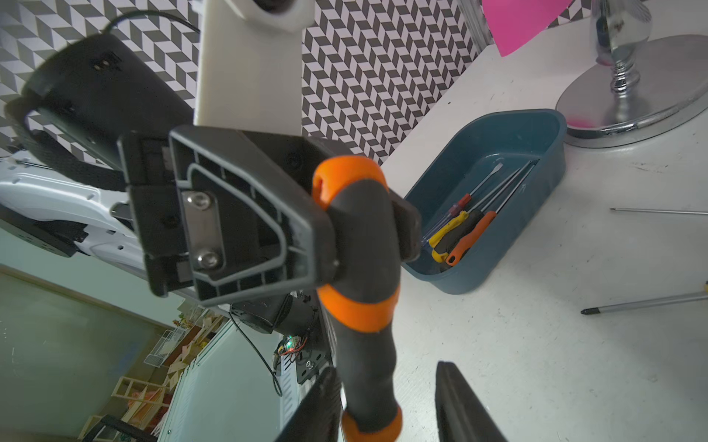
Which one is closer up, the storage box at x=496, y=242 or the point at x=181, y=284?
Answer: the point at x=181, y=284
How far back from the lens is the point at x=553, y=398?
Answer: 19.5 cm
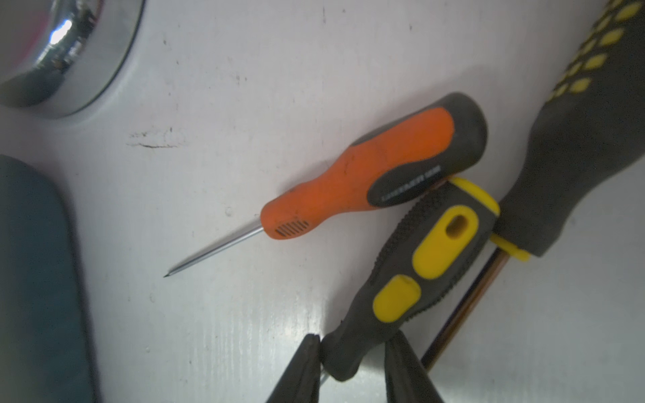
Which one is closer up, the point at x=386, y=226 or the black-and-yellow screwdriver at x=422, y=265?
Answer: the black-and-yellow screwdriver at x=422, y=265
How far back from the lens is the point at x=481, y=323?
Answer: 9.0 cm
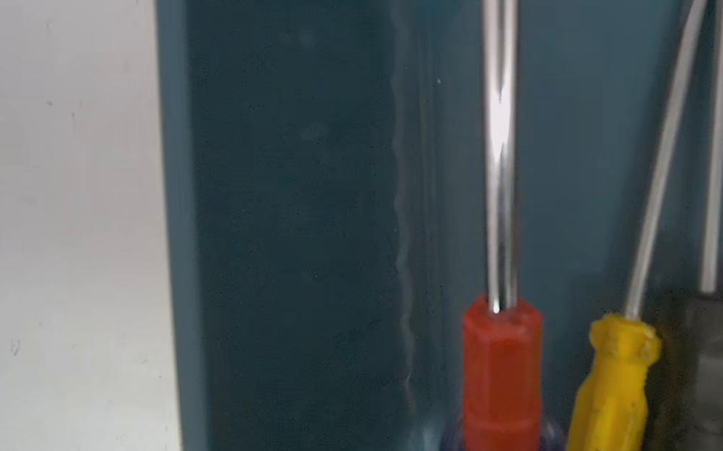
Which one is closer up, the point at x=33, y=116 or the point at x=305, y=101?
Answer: the point at x=305, y=101
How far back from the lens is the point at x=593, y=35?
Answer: 11.4 cm
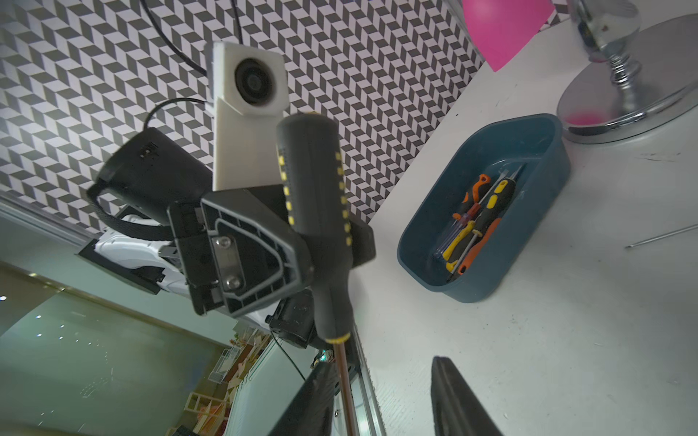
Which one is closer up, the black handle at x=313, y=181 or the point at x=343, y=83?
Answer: the black handle at x=313, y=181
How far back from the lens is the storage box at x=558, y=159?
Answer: 25.5 cm
